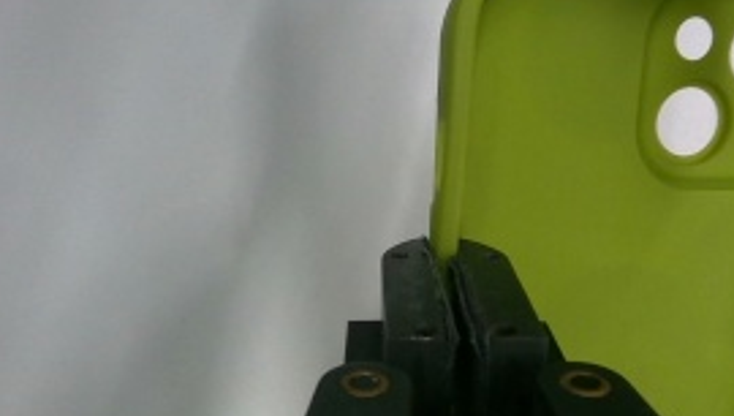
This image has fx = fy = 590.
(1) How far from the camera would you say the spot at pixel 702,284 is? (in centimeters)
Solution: 10.0
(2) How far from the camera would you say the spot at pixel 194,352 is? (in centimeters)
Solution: 14.5
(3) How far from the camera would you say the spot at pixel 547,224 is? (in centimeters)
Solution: 10.1
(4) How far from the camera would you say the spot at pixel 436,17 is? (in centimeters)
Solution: 19.5
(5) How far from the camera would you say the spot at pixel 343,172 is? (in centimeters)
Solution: 17.1
